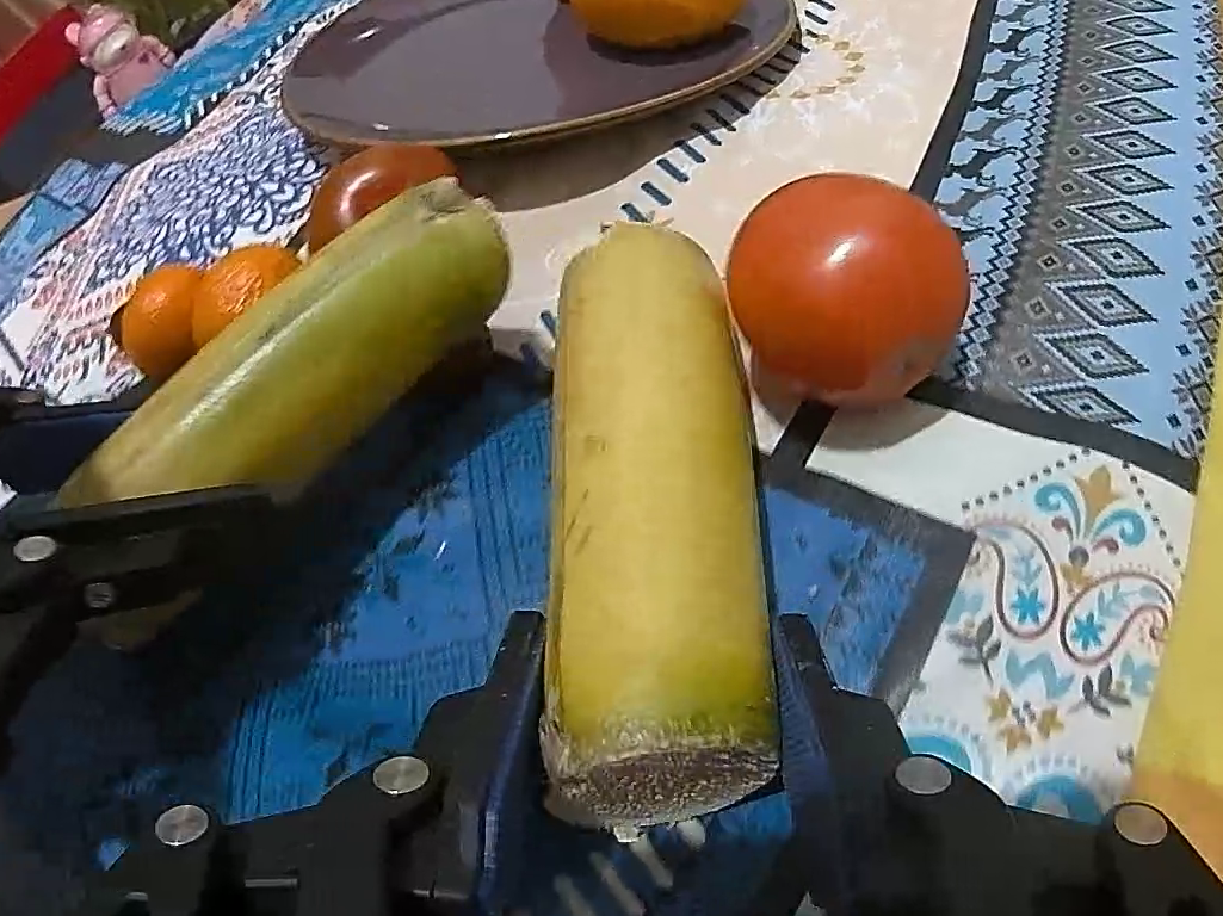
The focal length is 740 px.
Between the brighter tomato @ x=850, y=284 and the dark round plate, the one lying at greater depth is the dark round plate.
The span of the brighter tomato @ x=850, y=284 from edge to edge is 45 millimetres.
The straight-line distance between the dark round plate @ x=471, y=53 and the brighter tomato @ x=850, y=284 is 219 millimetres.
